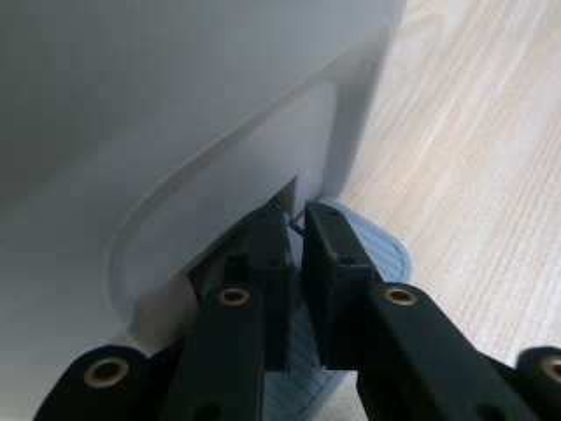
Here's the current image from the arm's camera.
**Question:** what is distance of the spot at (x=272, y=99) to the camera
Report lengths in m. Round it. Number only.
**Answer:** 0.07

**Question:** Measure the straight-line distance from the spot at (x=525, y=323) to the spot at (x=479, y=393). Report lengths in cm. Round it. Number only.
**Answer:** 9

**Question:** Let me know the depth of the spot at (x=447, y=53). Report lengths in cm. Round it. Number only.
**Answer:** 20

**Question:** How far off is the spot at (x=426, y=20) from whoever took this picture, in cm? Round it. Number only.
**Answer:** 22

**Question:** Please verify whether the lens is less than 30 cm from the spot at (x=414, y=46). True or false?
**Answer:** true

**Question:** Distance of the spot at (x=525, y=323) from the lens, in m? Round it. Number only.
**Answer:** 0.12

